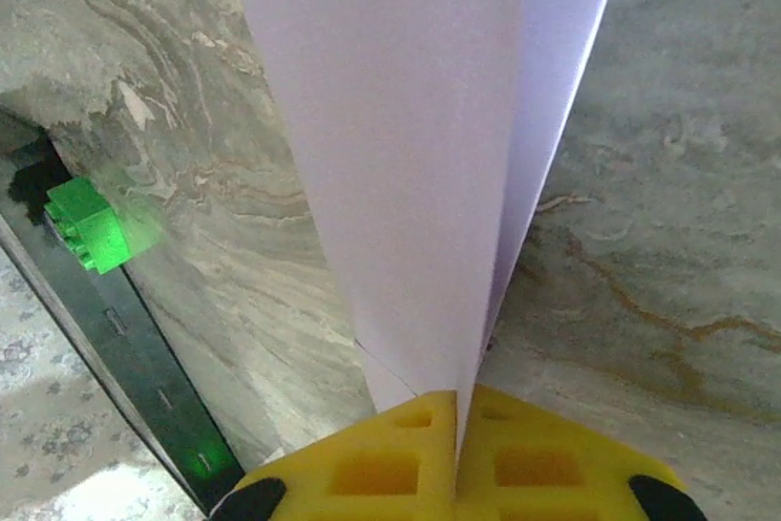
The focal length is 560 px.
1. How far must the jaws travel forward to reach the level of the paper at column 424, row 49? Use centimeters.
1.9 centimeters forward.
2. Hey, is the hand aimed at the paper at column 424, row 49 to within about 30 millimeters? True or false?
false
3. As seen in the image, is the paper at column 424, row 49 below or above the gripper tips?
Above.
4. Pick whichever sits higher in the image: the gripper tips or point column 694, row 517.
The gripper tips.
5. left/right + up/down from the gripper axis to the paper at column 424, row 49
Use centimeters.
0.5 centimeters left / 5.7 centimeters up.
